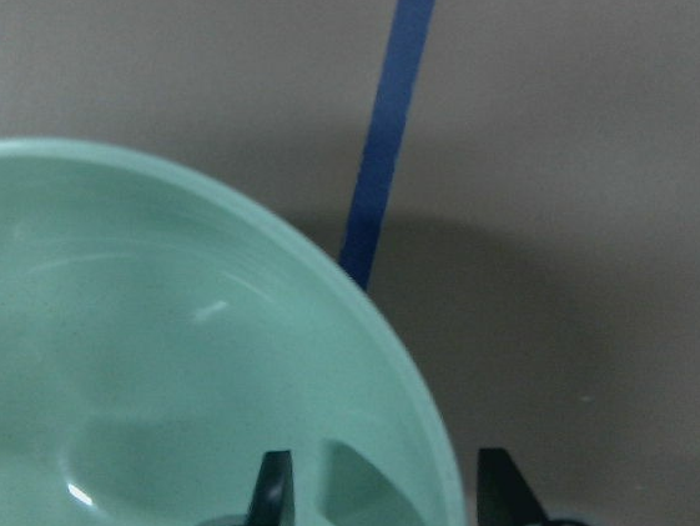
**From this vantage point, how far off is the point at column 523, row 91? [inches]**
6.2 in

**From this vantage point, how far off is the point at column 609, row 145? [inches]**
6.2 in

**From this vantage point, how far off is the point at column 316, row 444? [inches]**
6.4 in

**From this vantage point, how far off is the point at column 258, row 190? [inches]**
6.5 in

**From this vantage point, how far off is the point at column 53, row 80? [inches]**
6.6 in

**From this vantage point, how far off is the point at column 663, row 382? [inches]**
6.4 in

